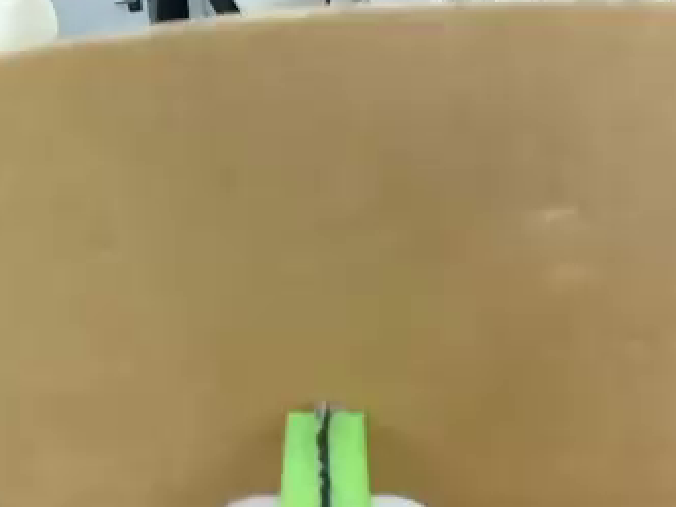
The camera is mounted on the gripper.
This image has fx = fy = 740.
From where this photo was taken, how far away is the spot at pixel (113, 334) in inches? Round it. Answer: About 6 inches.
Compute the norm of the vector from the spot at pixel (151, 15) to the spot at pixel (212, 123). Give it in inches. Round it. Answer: About 151 inches.
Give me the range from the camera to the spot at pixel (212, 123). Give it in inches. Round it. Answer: About 5 inches.
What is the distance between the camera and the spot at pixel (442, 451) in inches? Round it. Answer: About 6 inches.
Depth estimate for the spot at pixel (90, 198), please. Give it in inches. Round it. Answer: About 5 inches.
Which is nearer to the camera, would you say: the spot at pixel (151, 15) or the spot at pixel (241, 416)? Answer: The spot at pixel (241, 416).
